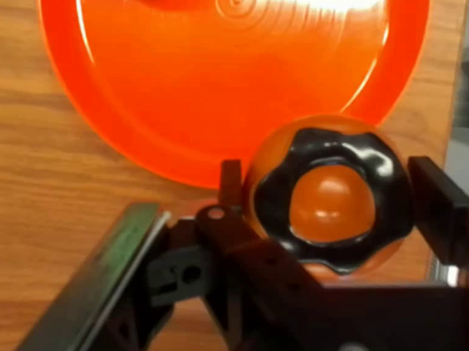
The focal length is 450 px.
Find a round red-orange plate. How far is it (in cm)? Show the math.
Location: (241, 41)
Edge pixels: (48, 51), (419, 51)
Size in pixels = 419 - 48 = 371 px
Physical size ≈ 18.4 cm
Distance from the camera = focal length * physical size / size in pixels = 450 * 18.4 / 371 = 22.3 cm
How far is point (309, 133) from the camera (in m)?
0.154
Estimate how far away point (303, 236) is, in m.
0.151
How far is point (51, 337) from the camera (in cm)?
8.1
